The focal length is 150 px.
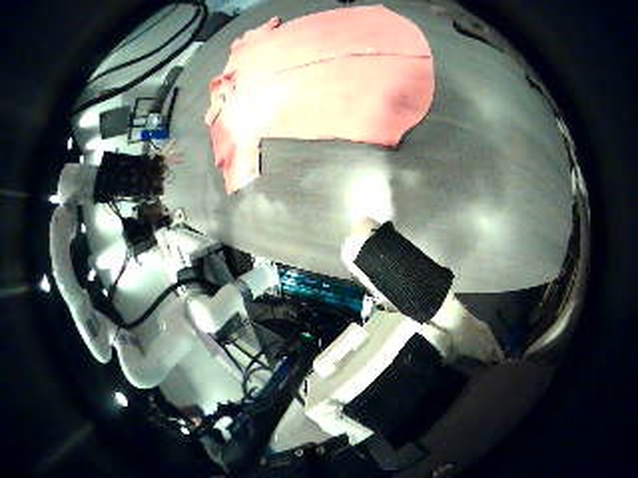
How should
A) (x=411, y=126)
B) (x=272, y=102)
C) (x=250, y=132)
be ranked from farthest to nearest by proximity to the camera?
(x=250, y=132) → (x=272, y=102) → (x=411, y=126)

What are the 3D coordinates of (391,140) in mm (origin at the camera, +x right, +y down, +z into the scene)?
(125, -152, 197)

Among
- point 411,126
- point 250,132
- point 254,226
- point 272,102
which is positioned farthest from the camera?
point 254,226

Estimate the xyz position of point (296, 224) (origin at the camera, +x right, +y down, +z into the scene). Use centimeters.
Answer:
(-4.1, -2.6, 34.7)

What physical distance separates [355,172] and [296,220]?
0.167 m

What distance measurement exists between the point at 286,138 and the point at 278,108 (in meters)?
0.075

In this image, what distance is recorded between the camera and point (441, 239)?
215mm

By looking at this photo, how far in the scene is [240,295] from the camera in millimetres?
432

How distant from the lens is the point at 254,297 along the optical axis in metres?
0.477

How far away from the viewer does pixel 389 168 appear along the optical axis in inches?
8.85

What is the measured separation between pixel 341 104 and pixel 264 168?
0.227m

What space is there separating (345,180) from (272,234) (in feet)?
0.769

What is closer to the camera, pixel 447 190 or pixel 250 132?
pixel 447 190

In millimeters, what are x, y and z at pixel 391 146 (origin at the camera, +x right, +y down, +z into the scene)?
(128, -145, 206)

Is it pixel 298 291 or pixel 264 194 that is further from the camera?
pixel 298 291

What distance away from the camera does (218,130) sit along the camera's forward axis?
0.356m

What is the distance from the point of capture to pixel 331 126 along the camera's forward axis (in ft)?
0.765

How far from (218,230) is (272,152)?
38.4 centimetres

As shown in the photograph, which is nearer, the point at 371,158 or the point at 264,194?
the point at 371,158

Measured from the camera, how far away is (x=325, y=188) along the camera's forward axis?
0.289m

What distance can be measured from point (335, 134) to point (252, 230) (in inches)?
13.21

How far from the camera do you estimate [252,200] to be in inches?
15.34

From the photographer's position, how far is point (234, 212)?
44.3 centimetres
